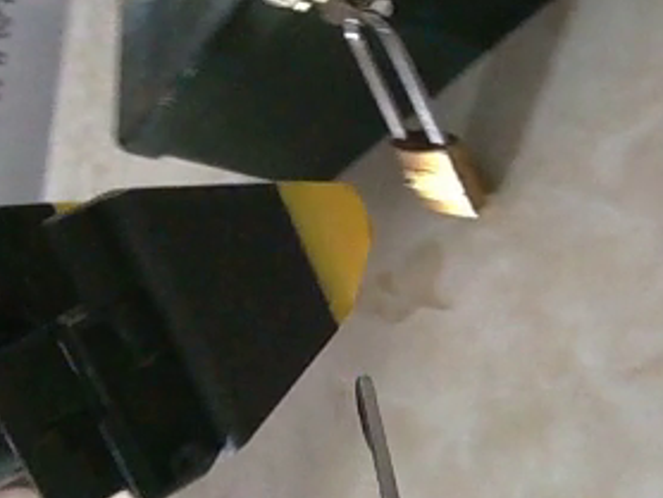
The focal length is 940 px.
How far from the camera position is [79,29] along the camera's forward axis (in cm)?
78.1

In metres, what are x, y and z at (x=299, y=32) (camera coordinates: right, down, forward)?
(-0.010, -0.068, 0.298)

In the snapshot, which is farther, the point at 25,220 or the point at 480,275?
the point at 480,275

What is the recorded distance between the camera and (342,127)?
354mm

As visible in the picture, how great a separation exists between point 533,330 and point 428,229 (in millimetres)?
66

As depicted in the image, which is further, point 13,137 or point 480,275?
point 13,137

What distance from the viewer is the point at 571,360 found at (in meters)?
0.261

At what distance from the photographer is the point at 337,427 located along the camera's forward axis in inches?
14.02

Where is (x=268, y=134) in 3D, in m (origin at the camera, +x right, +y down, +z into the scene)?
(-0.023, -0.043, 0.354)

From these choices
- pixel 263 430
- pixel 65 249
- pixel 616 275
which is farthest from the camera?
pixel 263 430

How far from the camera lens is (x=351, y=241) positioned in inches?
8.77

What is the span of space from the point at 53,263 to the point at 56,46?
722mm

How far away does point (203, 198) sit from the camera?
0.663 ft

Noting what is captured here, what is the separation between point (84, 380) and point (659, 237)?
5.80 inches

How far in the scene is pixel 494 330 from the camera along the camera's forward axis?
29.0 centimetres

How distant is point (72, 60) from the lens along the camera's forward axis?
0.786m

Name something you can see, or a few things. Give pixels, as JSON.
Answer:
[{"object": "key", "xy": [387, 480]}]

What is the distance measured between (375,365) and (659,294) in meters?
0.128
